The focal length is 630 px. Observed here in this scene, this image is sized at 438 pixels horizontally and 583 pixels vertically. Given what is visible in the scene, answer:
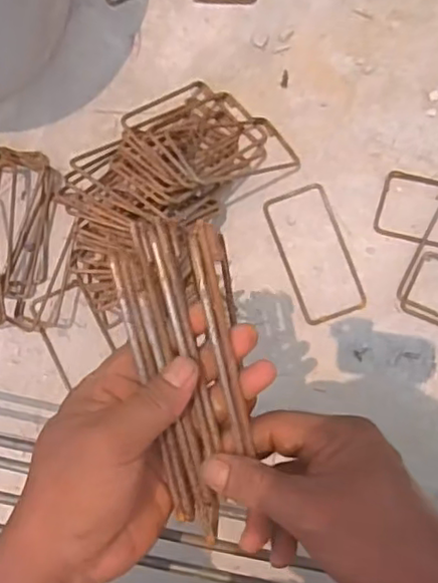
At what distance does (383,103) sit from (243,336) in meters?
0.541

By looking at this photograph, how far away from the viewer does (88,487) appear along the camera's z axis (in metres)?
0.268

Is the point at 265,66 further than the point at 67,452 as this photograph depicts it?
Yes

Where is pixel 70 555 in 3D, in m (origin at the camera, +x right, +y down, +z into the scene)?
(-0.067, 0.119, 0.265)

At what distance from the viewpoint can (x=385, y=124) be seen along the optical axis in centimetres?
77.4

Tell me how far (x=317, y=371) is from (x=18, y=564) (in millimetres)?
504

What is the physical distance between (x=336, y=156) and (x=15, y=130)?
381mm

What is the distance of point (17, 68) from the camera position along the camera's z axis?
740mm

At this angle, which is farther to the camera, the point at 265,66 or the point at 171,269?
the point at 265,66

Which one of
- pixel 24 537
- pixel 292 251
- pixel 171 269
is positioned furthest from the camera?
pixel 292 251

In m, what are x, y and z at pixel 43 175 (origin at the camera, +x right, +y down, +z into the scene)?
(-0.204, -0.129, 0.762)

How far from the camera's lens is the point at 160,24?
0.804 meters

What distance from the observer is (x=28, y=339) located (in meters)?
0.749

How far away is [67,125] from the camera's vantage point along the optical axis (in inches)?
31.18

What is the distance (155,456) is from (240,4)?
63.5cm

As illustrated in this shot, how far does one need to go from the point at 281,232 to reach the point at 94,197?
22.4cm

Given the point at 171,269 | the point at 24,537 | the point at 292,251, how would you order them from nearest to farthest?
the point at 24,537 < the point at 171,269 < the point at 292,251

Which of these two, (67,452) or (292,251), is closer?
(67,452)

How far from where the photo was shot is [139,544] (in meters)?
0.296

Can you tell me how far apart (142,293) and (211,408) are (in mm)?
68

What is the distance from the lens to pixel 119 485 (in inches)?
10.67

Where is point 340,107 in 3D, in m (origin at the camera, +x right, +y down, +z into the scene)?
(0.140, -0.206, 0.781)

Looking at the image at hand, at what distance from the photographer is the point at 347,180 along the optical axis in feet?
2.504
